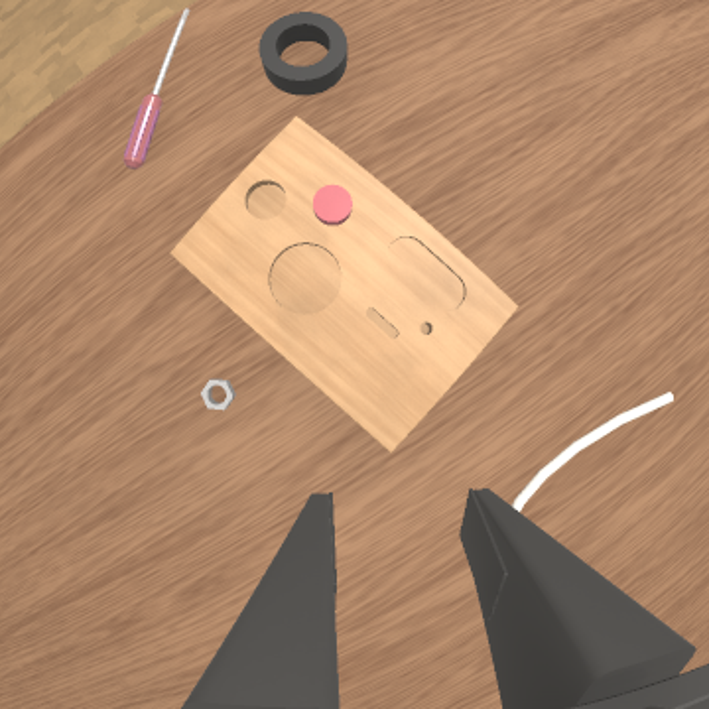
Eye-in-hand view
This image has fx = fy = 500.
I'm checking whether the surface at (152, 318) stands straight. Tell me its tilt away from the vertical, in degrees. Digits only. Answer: 90
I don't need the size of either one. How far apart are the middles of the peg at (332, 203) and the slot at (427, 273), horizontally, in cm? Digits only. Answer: 6.0
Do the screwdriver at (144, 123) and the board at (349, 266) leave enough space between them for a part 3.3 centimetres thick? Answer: yes
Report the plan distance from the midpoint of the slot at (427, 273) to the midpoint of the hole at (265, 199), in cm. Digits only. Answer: 9.3
